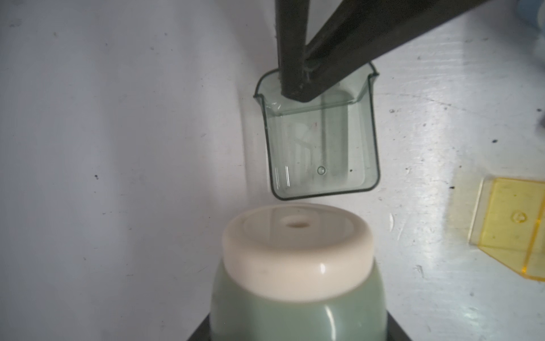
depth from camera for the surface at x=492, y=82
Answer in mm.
106 millimetres.

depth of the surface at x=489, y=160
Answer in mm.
112 millimetres.

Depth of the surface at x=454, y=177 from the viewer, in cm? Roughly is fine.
12 centimetres.

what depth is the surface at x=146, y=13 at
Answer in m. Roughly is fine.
0.12 metres.

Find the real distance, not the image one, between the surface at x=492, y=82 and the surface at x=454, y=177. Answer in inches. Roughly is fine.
2 inches.

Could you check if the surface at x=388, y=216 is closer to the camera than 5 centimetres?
No.

